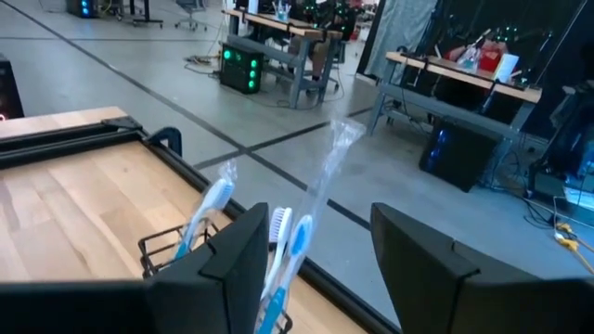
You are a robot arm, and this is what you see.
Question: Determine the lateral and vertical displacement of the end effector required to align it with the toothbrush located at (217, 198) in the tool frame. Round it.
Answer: The in-plane displacement from the gripper axis to the toothbrush located at (217, 198) amounts to 8cm to the left and 6cm down.

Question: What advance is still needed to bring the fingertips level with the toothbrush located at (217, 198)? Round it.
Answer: The forward distance from the fingertips along the approach axis to the toothbrush located at (217, 198) is 13cm.

